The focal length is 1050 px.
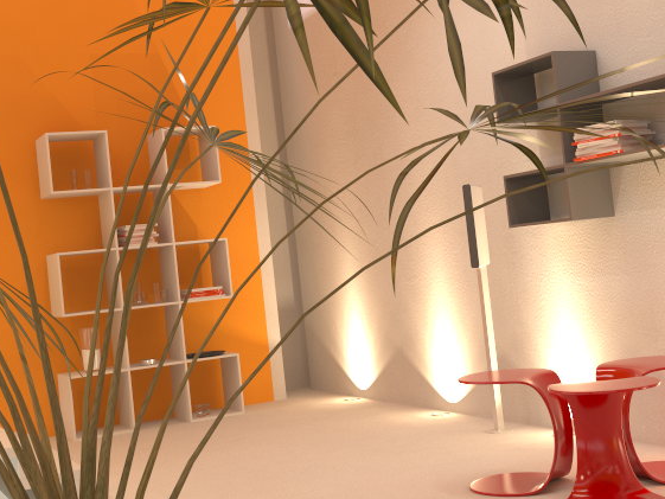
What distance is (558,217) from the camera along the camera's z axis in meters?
5.35

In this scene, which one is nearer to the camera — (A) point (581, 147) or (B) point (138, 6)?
(A) point (581, 147)

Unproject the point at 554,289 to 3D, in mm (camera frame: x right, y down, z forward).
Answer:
(1131, 204, 5442)

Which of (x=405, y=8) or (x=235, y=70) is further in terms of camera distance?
(x=235, y=70)

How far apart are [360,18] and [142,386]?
6408 mm

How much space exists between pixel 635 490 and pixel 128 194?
443 centimetres

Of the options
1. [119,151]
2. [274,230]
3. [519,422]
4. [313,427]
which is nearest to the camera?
[519,422]

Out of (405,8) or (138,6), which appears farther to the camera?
(138,6)

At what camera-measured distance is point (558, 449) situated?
424cm

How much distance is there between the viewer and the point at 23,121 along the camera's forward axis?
7.06m

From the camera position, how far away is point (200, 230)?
7.58 meters

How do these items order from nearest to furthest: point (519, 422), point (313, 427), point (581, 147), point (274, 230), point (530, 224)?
1. point (581, 147)
2. point (530, 224)
3. point (519, 422)
4. point (313, 427)
5. point (274, 230)

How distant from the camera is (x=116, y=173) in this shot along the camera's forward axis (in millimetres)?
7329

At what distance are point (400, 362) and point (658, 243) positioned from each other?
2524 mm

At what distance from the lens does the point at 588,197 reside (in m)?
4.92

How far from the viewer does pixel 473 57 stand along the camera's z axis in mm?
5878

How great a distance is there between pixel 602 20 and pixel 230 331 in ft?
12.3

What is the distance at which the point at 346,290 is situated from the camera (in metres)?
7.54

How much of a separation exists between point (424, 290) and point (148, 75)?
2.58 metres

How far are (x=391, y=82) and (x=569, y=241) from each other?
6.28 feet

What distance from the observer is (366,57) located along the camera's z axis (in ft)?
4.76

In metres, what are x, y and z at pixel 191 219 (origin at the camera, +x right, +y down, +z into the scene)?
(-1.02, -0.21, 7.56)

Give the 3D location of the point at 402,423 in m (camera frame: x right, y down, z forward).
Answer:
(0.40, 1.01, 6.17)
